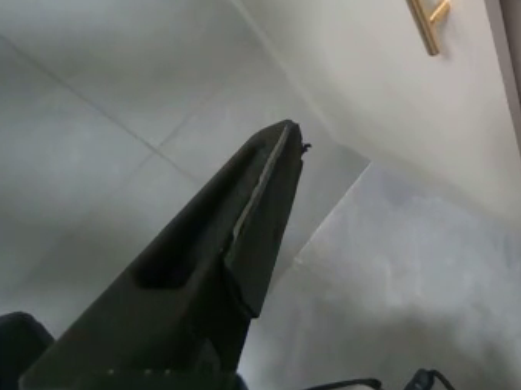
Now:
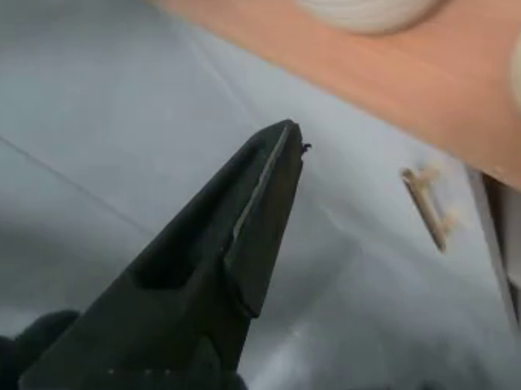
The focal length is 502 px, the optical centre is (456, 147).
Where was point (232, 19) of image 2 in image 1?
out of view
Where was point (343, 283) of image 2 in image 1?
[345, 207]
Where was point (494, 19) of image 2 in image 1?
out of view
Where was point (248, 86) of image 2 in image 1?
out of view
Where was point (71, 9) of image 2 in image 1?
out of view
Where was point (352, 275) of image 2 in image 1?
[354, 198]
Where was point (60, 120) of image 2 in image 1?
out of view
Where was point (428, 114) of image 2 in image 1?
out of view
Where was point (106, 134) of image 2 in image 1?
out of view
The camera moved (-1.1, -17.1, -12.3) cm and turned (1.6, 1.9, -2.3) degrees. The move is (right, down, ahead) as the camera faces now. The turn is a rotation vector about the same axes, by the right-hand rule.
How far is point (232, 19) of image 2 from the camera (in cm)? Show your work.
In image 1: out of view, so can't triangulate
Depth ≈ 44.6 cm
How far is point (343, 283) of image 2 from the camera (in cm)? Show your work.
In image 1: (345, 207)
Lens distortion: small
Without the rotation = (345, 207) rotated by (-1.6, -1.9, 2.3) degrees = (324, 217)
Shift in y = 217 - 283 = -66 px
Pixels from centre = 217 - 147 = 70 px
Depth = (focal length * move down - pixels from centre * move ahead) / shift = (502 * (-17.1) - 70 * (-12.3)) / (-66) = (-8584.2 - (-861)) / (-66) = -7723.2 / (-66) = 117.0 cm
